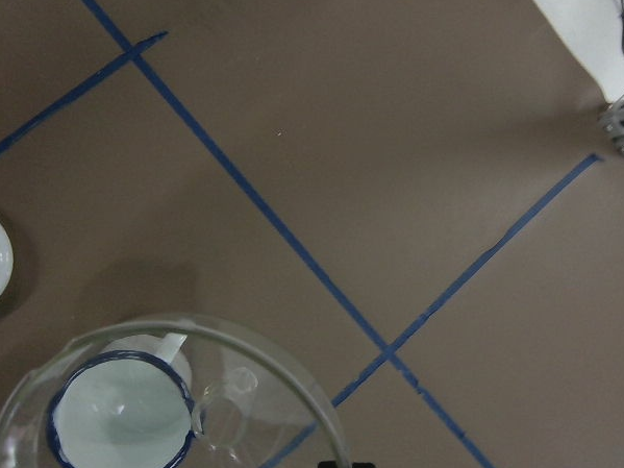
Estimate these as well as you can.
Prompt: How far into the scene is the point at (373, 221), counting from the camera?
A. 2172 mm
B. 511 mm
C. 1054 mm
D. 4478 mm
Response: B. 511 mm

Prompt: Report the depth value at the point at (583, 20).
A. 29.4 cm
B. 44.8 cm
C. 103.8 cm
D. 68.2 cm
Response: D. 68.2 cm

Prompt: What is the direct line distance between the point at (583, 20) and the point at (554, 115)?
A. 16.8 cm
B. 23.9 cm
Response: B. 23.9 cm

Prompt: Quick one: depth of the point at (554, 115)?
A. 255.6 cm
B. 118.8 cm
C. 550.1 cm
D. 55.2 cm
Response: D. 55.2 cm

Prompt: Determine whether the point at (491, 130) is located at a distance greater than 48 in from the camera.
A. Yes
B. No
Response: B. No

